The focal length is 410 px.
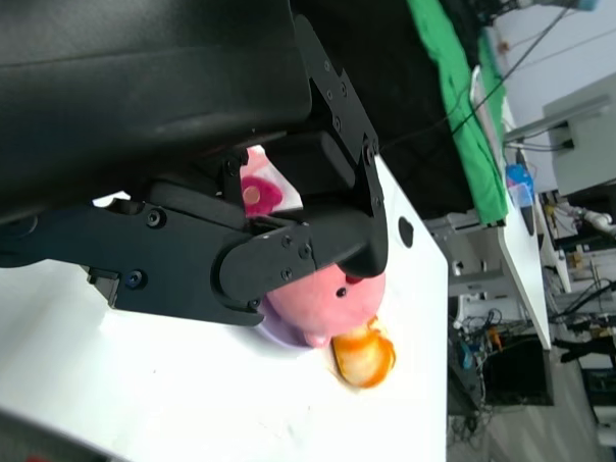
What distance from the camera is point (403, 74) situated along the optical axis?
0.891 metres

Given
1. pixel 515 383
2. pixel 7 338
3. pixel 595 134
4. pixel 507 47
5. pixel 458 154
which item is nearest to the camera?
pixel 7 338

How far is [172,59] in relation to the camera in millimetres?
64

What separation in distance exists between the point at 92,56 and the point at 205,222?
4.1 cm

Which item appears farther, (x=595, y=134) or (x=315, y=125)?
(x=595, y=134)

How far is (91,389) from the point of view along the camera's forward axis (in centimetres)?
26.4

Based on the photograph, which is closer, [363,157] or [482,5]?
[363,157]

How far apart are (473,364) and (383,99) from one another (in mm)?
1074

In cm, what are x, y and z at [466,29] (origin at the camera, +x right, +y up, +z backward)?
(45.1, 57.5, -112.4)

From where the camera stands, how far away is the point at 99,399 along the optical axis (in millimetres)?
266

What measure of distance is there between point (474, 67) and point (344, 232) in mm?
1194

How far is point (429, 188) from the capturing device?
1093mm

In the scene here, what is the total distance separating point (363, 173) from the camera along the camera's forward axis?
0.138m

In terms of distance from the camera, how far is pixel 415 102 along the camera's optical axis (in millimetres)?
925

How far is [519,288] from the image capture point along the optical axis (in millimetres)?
1284

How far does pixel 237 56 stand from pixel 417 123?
3.154 ft

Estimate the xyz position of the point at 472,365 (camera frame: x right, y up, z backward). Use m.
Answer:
(0.609, -0.499, -1.478)

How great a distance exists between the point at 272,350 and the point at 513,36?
1833 millimetres

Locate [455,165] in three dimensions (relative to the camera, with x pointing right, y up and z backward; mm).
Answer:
(377, 167, -1020)

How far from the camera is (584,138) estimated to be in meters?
1.364

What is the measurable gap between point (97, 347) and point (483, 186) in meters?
0.981

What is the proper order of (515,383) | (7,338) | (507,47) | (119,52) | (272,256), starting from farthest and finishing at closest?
(515,383) > (507,47) > (7,338) > (272,256) > (119,52)

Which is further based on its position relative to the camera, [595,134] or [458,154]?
[595,134]
